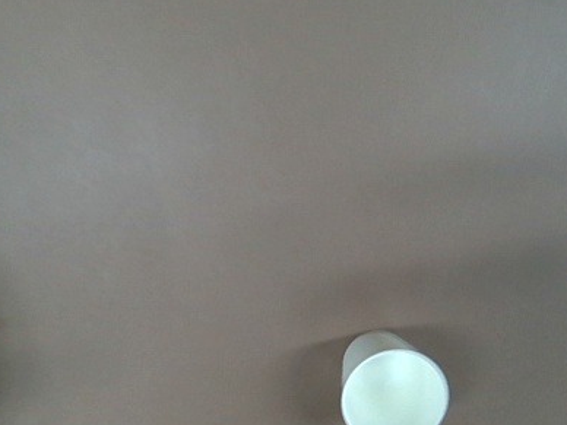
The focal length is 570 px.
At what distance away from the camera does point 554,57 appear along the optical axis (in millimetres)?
466

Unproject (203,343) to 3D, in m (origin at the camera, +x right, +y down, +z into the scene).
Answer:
(-0.070, 0.115, 0.484)

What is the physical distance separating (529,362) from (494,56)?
0.259m

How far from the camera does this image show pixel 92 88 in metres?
0.465

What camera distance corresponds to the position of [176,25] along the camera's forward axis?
46.1cm

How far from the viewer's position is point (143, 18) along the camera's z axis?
46.1 centimetres

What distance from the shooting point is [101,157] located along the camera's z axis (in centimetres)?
47.0

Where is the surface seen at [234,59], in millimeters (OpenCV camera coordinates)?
(-39, -121, 464)

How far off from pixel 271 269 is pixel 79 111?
0.204 m

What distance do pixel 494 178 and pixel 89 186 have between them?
33.5 cm

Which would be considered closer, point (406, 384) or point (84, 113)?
point (406, 384)

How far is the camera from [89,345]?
484 mm

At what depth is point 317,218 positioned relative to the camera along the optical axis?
47.6cm

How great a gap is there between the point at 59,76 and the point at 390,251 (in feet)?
1.008

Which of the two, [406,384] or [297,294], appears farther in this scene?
[297,294]

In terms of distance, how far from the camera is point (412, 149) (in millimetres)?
471

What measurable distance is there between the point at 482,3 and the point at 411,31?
5.9 centimetres

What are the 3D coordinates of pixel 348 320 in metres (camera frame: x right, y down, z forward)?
(0.056, 0.094, 0.484)

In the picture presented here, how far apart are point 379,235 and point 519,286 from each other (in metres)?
0.128

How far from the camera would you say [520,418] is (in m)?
0.492
